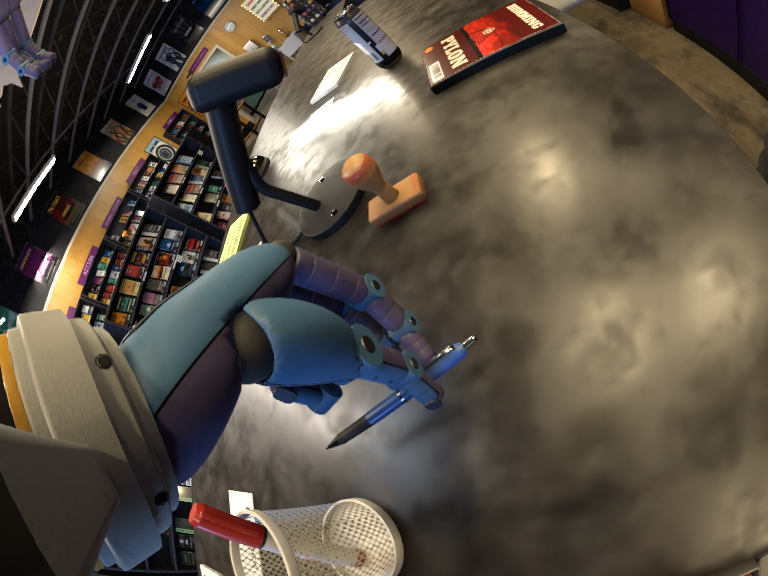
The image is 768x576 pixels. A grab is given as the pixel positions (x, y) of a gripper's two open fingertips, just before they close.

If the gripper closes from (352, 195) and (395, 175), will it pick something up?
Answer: Yes

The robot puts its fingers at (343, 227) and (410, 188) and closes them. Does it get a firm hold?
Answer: No

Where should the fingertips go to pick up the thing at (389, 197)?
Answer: [[352, 200], [395, 159]]

